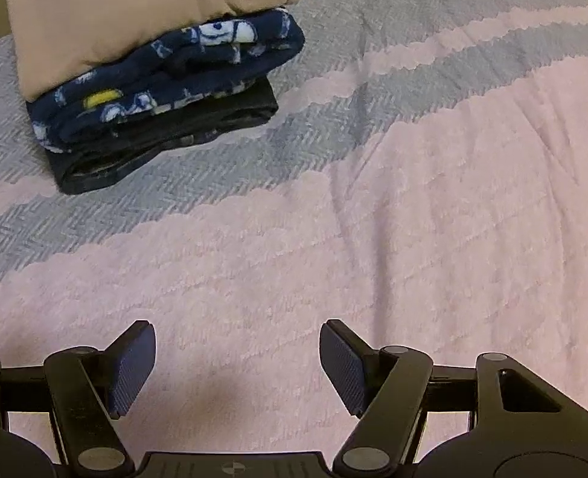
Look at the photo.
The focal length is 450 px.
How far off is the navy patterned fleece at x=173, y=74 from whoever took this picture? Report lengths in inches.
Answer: 14.2 in
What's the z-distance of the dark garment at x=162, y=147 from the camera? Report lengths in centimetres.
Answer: 43.2 cm
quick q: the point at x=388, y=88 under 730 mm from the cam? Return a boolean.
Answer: true
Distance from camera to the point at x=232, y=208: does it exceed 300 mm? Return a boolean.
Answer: true
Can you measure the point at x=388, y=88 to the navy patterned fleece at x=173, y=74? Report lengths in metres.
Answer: 0.247 m
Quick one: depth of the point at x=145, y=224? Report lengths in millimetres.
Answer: 405 mm
